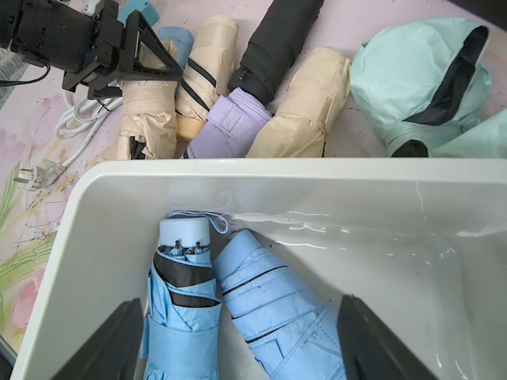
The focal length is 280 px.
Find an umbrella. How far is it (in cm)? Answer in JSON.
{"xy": [284, 321], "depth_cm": 22.7}
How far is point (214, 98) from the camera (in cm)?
35.5
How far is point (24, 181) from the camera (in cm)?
41.1
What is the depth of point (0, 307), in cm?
38.0
